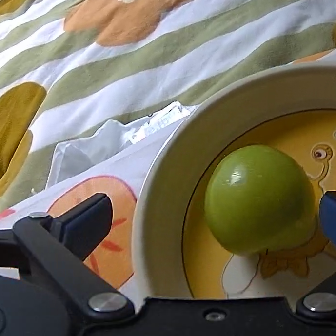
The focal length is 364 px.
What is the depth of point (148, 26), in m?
0.637
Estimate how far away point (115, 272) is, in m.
0.199
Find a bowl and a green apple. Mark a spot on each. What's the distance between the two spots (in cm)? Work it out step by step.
Bowl: at (319, 80), depth ≈ 22.5 cm
Green apple: at (259, 199), depth ≈ 15.3 cm
Gap in the image plane ≈ 7.6 cm
Depth gap = 22.5 - 15.3 = 7.2 cm
Straight-line distance = √(gap in the image plane² + depth gap²) = √(7.6² + 7.2²) = 10.5 cm
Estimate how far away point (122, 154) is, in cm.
26.0
